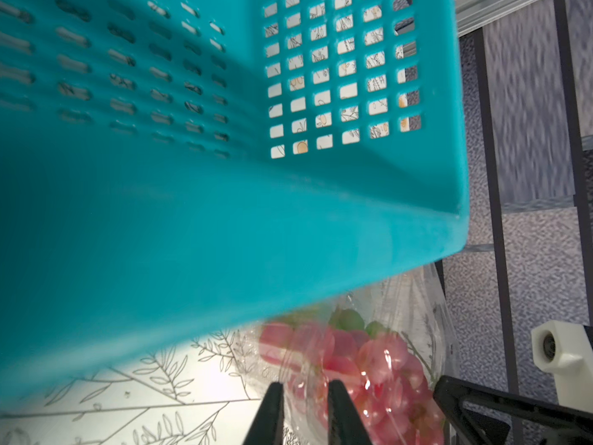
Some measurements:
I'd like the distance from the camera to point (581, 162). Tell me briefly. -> The distance from the camera to point (581, 162) is 13.9 in.
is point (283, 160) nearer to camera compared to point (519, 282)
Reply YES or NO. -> YES
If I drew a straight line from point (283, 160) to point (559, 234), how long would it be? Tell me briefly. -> Measured in 3D, the distance from point (283, 160) to point (559, 234) is 16.3 in.
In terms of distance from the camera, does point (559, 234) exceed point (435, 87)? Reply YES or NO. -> YES
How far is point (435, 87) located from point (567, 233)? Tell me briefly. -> Point (567, 233) lies at a distance from point (435, 87) of about 15.1 in.
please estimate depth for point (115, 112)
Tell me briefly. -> The depth of point (115, 112) is 4.4 in.
